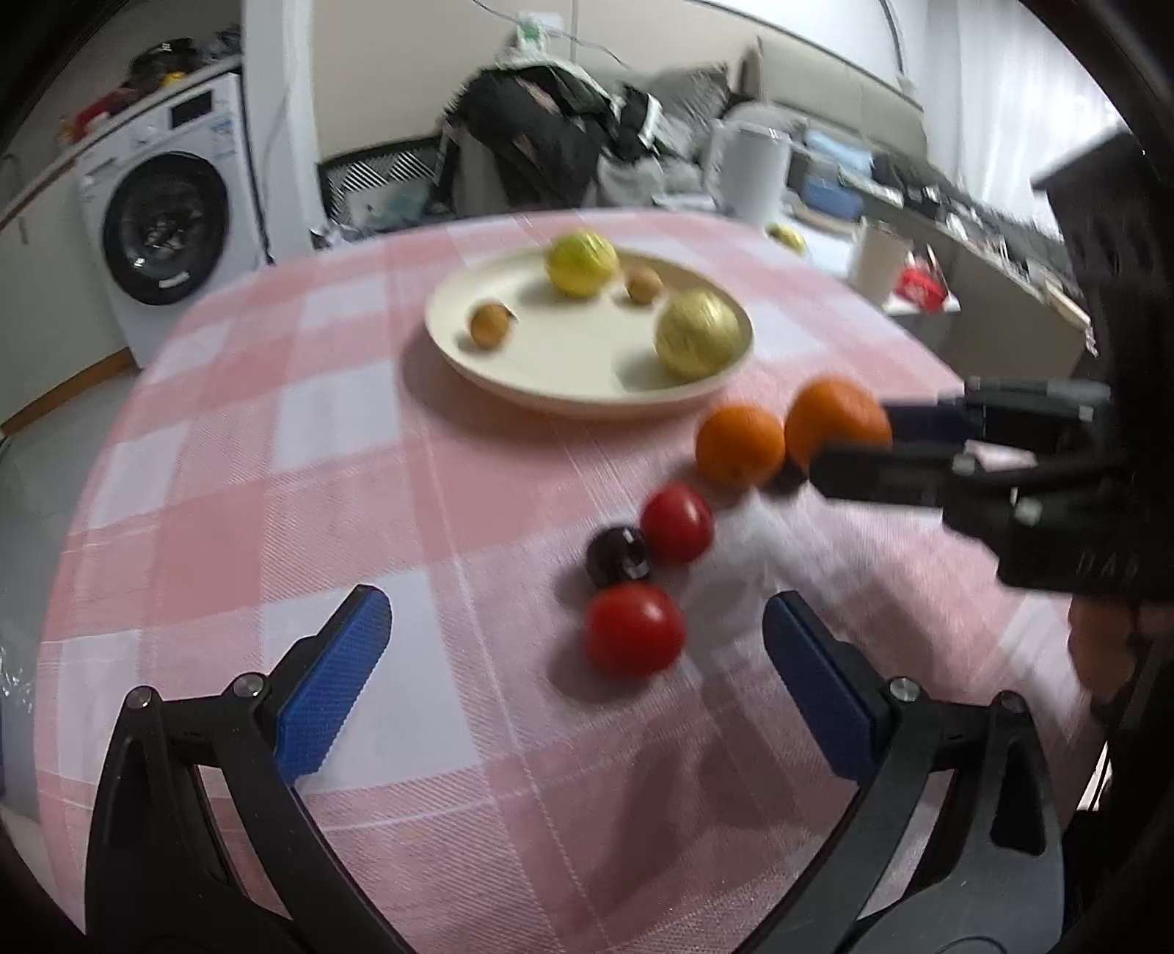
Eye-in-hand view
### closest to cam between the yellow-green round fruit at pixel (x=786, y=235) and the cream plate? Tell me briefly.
The cream plate, I think.

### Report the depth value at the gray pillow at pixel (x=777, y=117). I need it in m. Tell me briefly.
The camera is 1.201 meters from the gray pillow at pixel (x=777, y=117).

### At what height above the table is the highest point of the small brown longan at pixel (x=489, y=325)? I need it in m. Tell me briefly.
Its top is 0.029 meters up.

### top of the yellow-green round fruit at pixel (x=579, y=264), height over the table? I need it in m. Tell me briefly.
Its top is 0.049 meters up.

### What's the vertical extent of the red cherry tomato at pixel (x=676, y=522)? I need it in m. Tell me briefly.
Its top is 0.025 meters up.

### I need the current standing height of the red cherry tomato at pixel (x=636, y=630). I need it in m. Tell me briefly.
I'd say 0.029 meters.

